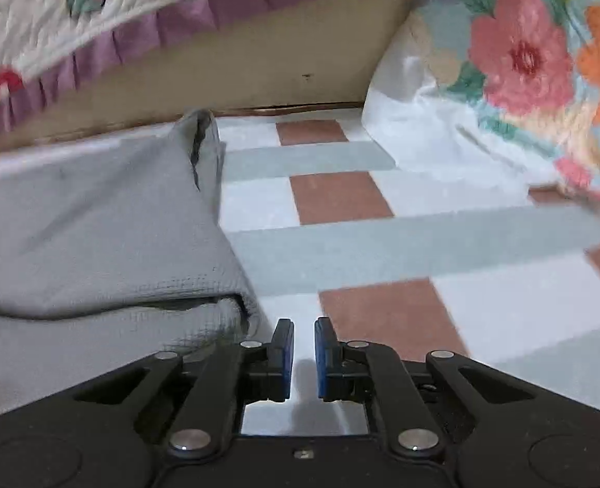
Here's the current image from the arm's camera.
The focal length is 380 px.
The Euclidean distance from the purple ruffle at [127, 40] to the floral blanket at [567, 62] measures 542 mm.
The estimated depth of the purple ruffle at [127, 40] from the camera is 369 mm.
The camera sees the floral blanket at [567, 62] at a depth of 367 mm.
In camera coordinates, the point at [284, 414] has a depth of 172 mm.
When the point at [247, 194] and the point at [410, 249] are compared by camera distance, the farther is the point at [247, 194].
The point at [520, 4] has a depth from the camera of 343 mm.
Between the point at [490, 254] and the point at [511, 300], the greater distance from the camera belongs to the point at [490, 254].
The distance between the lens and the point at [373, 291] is 232 mm.
